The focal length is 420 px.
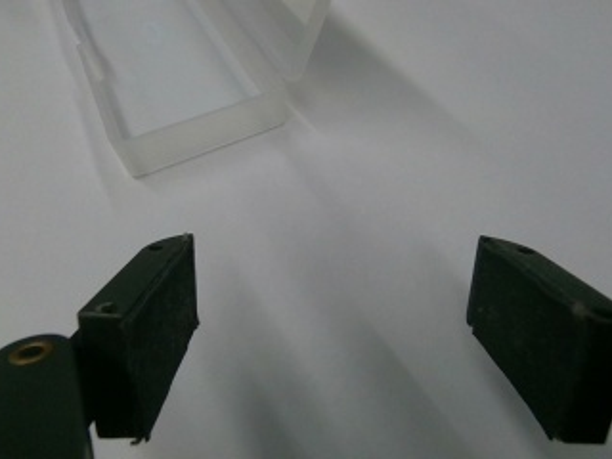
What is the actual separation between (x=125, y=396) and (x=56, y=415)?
0.016m

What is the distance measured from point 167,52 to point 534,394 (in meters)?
0.213

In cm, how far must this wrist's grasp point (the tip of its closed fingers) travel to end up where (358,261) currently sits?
3.4

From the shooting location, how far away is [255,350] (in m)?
0.126

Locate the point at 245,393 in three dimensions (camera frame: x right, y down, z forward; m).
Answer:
(-0.017, 0.047, 0.119)

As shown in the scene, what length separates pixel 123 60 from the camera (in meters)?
0.208

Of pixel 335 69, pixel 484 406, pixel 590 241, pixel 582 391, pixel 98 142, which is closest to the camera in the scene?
pixel 582 391

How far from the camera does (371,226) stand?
0.151m

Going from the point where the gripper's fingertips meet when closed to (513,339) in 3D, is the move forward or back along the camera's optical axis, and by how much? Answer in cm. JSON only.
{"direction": "back", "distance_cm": 2.9}

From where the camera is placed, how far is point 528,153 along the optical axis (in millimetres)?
170

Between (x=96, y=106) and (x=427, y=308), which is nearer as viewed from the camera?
(x=427, y=308)

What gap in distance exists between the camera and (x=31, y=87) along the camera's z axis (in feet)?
0.648

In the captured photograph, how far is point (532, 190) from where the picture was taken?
160mm

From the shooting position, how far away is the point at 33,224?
152 mm

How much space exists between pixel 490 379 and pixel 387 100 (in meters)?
0.123

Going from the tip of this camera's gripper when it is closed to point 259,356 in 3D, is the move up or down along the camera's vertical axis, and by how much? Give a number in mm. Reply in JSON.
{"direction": "down", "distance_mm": 32}

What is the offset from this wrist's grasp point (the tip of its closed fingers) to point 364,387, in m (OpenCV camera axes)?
(0.012, 0.039, 0.008)

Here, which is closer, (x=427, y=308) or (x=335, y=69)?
(x=427, y=308)

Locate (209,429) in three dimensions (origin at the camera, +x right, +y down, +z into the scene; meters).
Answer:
(-0.027, 0.055, 0.114)

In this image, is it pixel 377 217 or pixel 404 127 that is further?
pixel 404 127

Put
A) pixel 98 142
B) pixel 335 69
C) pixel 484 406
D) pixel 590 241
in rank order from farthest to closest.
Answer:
1. pixel 335 69
2. pixel 98 142
3. pixel 590 241
4. pixel 484 406

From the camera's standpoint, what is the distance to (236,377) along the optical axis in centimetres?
12.2

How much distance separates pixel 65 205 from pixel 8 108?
0.243 ft

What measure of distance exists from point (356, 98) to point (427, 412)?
13.2 centimetres

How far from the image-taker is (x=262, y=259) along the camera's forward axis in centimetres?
14.4

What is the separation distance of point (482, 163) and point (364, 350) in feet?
0.302

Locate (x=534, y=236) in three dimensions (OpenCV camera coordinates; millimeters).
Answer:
(80, 2, 149)
